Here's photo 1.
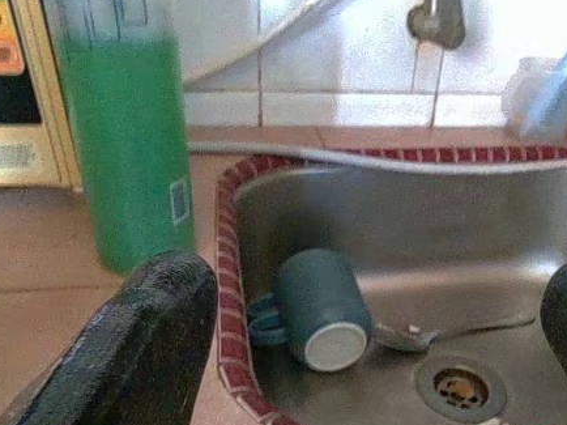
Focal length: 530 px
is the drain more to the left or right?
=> right
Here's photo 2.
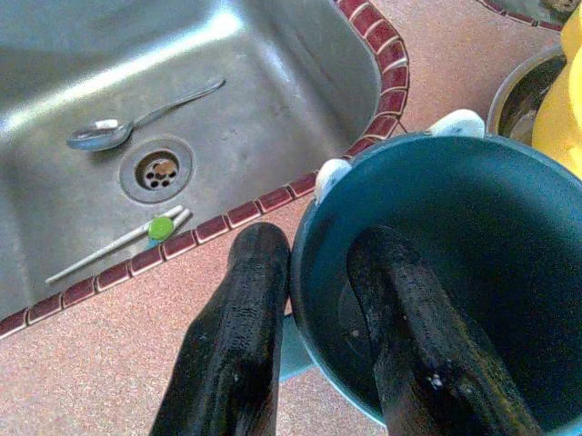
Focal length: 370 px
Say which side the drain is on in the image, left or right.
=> left
